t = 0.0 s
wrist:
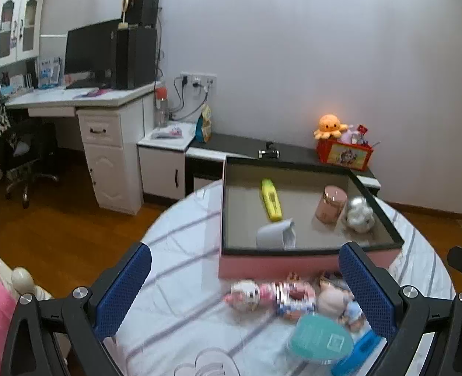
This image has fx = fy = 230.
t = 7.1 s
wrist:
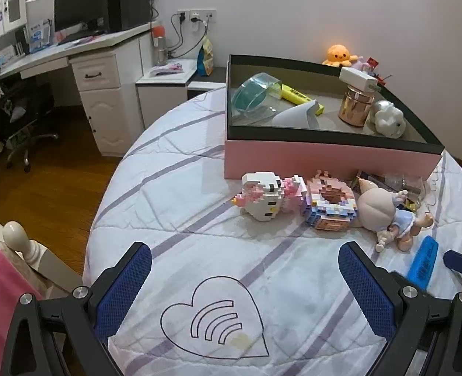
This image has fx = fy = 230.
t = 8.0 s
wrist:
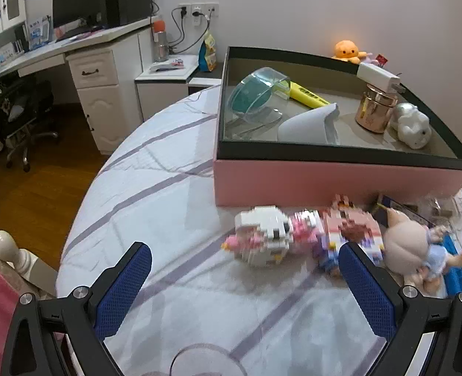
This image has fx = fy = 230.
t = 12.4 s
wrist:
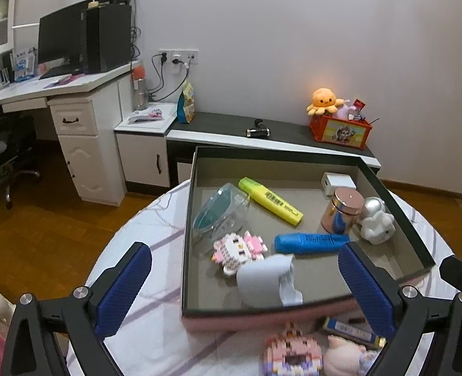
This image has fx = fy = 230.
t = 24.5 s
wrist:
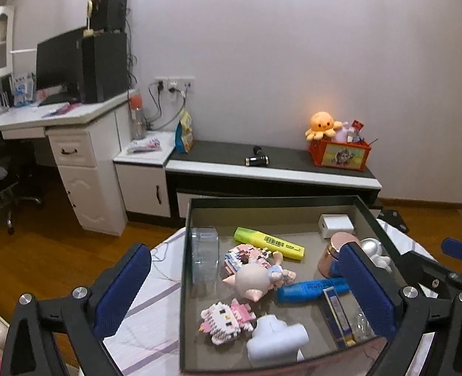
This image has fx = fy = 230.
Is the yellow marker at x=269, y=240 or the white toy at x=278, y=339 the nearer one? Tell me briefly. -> The white toy, by the look of it.
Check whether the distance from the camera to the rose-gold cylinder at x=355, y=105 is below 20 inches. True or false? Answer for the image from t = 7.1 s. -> true
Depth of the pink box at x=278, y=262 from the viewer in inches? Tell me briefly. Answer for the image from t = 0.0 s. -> Approximately 10.3 inches.
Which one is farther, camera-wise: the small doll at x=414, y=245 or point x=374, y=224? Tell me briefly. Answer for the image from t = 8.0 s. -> It's point x=374, y=224.
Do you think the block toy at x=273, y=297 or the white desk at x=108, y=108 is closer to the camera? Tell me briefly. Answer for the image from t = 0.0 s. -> The block toy, I think.
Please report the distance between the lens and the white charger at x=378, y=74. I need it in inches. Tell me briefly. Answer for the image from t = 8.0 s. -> It's 8.2 inches away.
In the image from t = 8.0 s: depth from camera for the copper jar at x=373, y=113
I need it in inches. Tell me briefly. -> It's about 8.8 inches away.
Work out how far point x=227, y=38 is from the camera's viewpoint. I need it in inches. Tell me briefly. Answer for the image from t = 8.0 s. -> The camera is 44.1 inches from point x=227, y=38.
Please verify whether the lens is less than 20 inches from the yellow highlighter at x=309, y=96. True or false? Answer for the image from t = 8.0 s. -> true
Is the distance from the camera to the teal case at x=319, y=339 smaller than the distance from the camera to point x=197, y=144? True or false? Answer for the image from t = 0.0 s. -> true
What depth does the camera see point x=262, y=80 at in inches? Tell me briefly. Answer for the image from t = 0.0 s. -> I'd say 50.4 inches.
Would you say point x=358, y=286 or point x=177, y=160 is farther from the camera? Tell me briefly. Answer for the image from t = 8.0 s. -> I think point x=177, y=160.
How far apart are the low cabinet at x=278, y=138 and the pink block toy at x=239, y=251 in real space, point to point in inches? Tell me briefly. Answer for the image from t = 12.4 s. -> Around 39.6 inches, point to point.
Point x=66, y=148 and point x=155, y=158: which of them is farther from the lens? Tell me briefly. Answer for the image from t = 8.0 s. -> That would be point x=66, y=148.
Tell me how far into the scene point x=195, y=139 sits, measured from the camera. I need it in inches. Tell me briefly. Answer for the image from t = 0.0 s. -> It's 53.7 inches away.
